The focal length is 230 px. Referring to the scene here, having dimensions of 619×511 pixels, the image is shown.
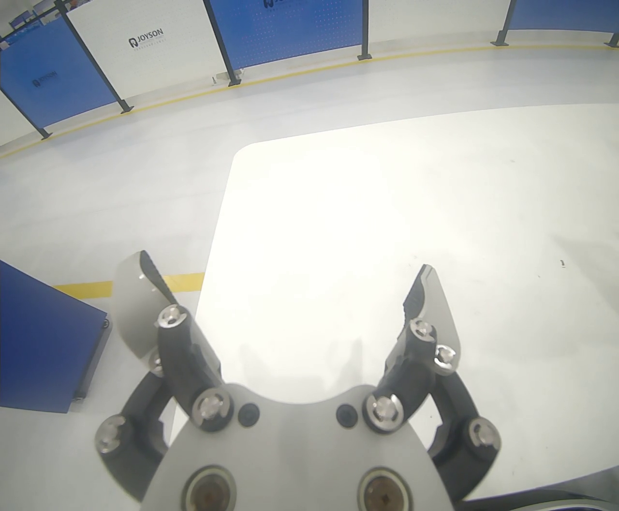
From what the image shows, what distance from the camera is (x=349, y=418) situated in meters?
0.060

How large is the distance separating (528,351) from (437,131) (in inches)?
16.63

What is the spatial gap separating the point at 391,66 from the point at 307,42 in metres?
0.924

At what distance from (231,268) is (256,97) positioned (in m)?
2.620

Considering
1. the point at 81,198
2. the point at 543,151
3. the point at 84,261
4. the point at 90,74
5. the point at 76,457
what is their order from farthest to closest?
the point at 90,74 > the point at 81,198 > the point at 84,261 > the point at 76,457 > the point at 543,151

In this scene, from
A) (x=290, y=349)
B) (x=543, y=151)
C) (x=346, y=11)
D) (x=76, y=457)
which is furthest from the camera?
(x=346, y=11)

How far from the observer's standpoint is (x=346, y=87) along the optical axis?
214.7 centimetres

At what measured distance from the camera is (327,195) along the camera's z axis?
40.4 centimetres

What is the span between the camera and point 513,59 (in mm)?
2031

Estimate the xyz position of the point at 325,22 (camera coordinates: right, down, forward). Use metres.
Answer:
(0.246, -2.337, 2.184)

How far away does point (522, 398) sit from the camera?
0.205 m

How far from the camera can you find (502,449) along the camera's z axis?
188 millimetres

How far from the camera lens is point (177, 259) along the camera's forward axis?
1329 millimetres

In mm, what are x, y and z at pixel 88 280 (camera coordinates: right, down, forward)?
(-1299, 156, 1357)

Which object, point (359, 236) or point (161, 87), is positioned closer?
point (359, 236)

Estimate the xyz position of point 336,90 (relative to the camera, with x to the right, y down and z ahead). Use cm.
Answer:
(34.1, -155.2, 213.7)

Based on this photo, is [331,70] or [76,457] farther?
[331,70]

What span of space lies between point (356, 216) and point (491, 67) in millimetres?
2915

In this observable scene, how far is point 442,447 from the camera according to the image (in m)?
0.070

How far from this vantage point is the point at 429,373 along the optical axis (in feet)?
0.234

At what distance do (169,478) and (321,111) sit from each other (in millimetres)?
2325

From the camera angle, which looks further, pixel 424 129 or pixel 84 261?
pixel 84 261

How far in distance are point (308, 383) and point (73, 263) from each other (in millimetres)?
1923
